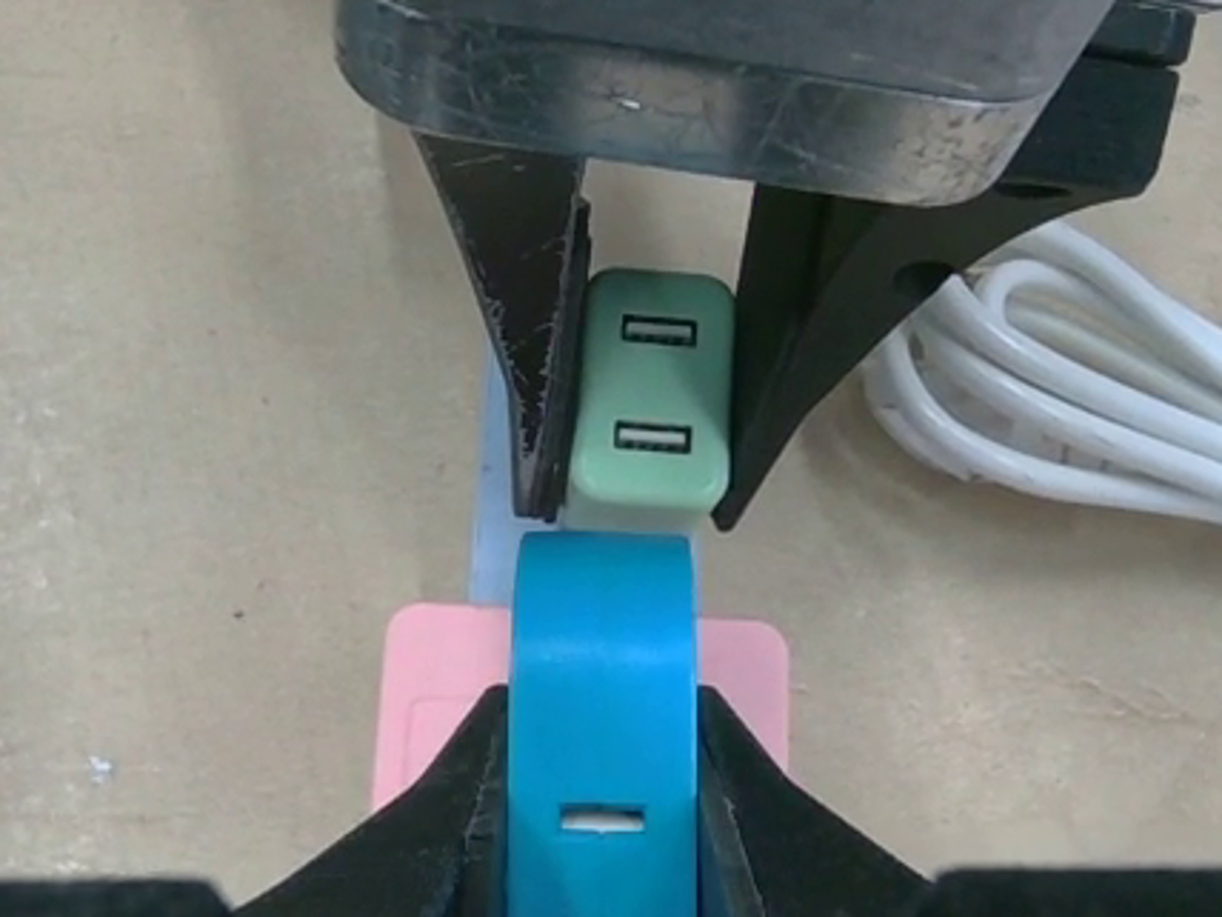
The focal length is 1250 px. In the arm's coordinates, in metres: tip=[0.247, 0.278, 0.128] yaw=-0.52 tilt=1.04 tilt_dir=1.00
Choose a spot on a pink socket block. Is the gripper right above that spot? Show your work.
Pink socket block: pixel (443, 649)
Where the gripper would land: (606, 699)
Gap right in the picture: about -0.021 m
Gap up in the picture: about 0.009 m
Picture right, in the arm's axes = (cos(yaw), sin(yaw)) = (cos(-0.52), sin(-0.52)) = (0.868, -0.497)
Picture up, in the arm's axes = (-sin(yaw), cos(yaw)) = (0.497, 0.868)
Move = gap right * picture right + gap up * picture up = -0.021 * (0.868, -0.497) + 0.009 * (0.497, 0.868) = (-0.014, 0.018) m
Goal = tip + move = (0.247, 0.278) + (-0.014, 0.018) = (0.233, 0.296) m
Length of the move = sqrt((-0.014)^2 + 0.018^2) = 0.023 m
Lined up (within 0.02 m)? 0.023 >= 0.02, so no
